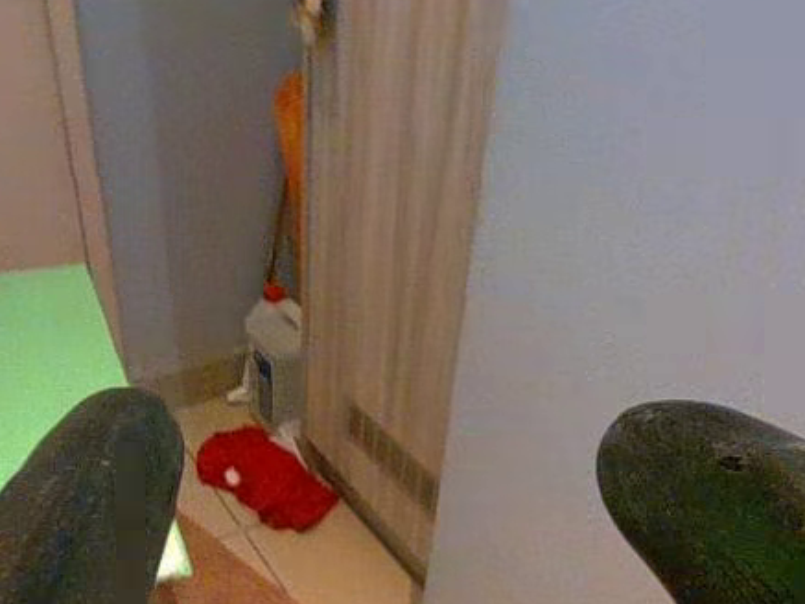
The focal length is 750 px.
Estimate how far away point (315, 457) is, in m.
1.205
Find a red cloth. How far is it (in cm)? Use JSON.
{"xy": [288, 498], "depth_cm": 118.3}
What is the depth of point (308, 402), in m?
1.176
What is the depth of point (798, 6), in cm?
31.4
